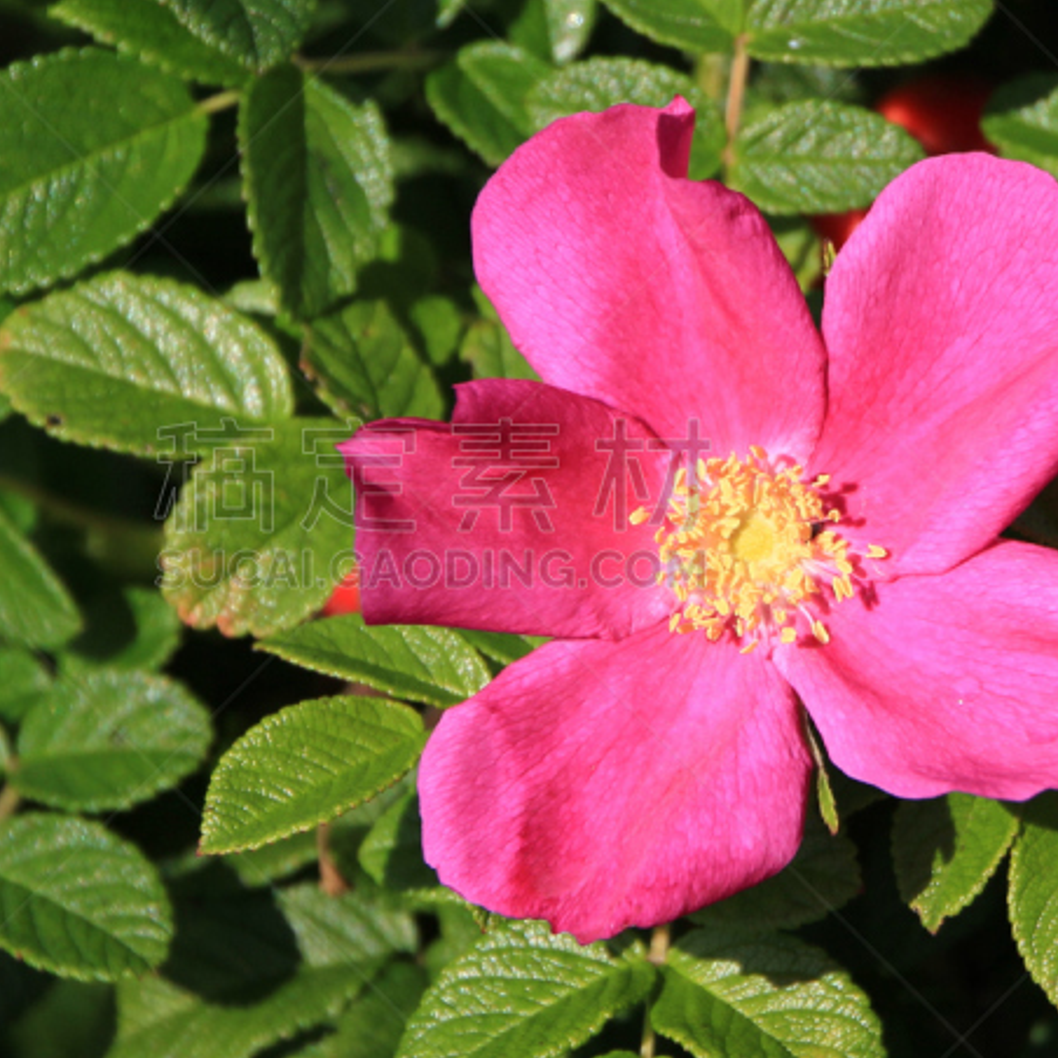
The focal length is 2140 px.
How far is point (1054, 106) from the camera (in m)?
0.216
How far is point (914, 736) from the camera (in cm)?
17.8
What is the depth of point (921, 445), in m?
0.187
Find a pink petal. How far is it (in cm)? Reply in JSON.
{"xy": [960, 352], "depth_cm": 18.1}
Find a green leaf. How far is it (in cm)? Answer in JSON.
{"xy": [40, 169], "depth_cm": 21.1}
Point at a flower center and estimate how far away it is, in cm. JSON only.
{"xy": [754, 551], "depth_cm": 19.9}
